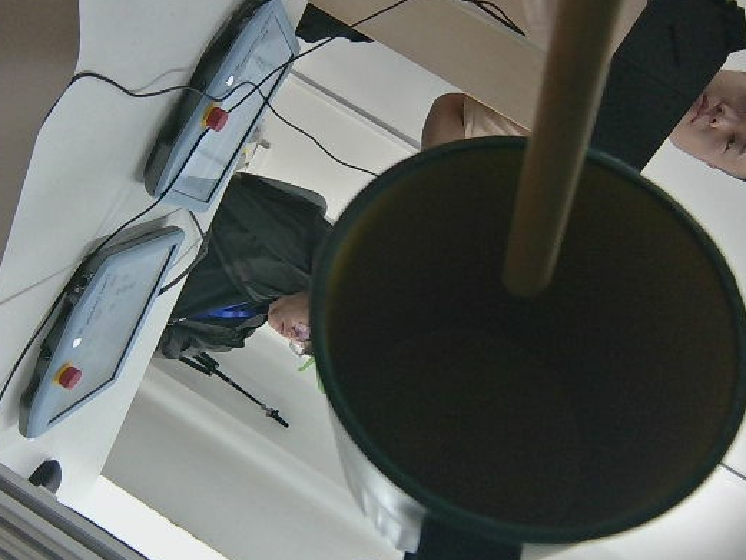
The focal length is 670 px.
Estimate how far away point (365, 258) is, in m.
0.139
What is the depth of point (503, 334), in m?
0.180
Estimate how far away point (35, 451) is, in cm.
104.4
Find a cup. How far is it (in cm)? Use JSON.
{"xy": [506, 423], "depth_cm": 17.6}
